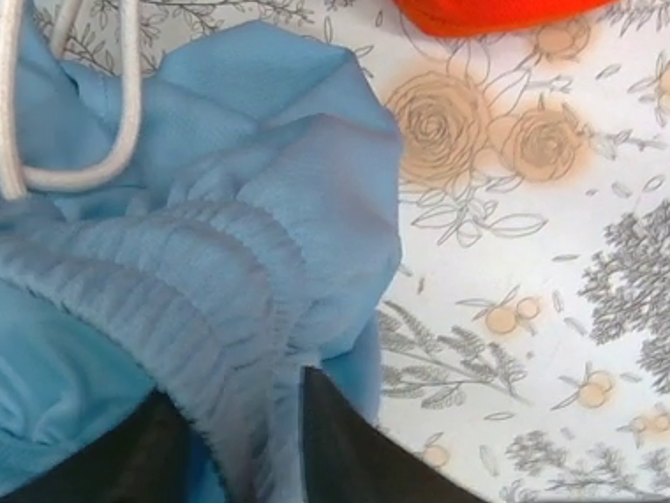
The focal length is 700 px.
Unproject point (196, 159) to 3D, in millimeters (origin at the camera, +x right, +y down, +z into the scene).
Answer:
(-43, -28, 212)

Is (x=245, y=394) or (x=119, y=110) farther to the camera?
(x=119, y=110)

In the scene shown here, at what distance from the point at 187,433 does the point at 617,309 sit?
0.21 meters

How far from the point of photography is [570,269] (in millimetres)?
276

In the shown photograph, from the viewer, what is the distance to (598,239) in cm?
27.5

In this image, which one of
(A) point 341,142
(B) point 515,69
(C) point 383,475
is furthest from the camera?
(B) point 515,69

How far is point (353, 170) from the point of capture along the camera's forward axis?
0.649 ft

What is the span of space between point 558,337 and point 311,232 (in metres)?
0.14

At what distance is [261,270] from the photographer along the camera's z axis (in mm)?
156

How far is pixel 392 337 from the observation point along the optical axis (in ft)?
0.89

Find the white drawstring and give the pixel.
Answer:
[7, 62]

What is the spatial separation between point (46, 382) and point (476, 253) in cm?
16.3

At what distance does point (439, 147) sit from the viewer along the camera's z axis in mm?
267

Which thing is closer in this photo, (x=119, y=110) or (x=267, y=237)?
(x=267, y=237)

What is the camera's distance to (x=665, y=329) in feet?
0.92

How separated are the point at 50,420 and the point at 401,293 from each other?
13.6 centimetres

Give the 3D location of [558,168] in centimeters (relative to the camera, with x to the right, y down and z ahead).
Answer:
(8.2, -3.0, 27.2)

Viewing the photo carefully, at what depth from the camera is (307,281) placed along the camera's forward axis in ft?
0.55
